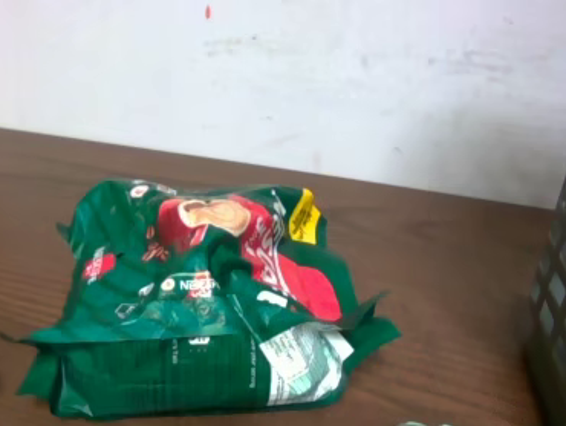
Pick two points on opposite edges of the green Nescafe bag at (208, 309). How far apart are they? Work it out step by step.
True span ≈ 15.1 cm
Edge pixels: (208, 193), (208, 411)
Span in pixels = 411 - 193 = 218 px
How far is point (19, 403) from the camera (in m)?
0.309
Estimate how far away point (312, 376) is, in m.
0.297
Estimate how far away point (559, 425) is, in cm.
30.3
